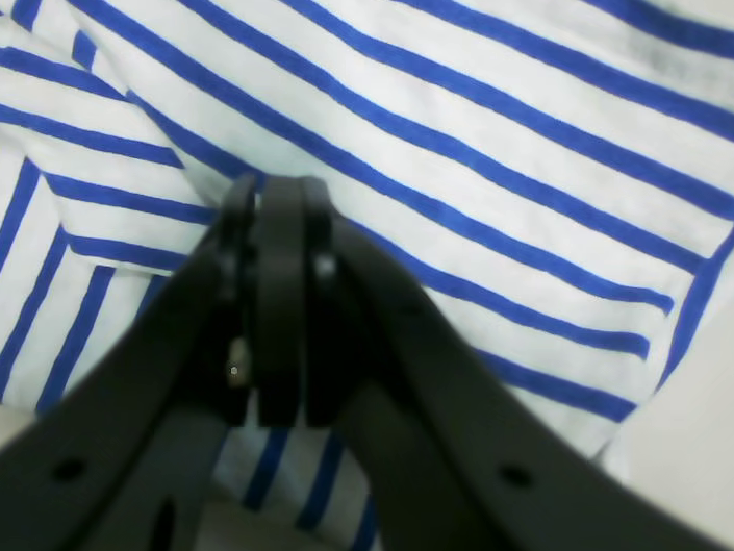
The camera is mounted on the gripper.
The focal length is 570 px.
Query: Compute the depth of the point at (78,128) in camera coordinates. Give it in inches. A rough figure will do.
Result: 7 in.
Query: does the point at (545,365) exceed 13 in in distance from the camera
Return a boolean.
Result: False
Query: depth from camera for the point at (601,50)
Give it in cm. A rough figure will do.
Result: 18 cm.
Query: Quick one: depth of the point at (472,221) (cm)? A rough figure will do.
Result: 18 cm.
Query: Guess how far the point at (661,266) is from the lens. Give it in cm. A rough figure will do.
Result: 19 cm.
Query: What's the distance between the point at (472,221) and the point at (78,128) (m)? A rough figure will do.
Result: 0.13 m.
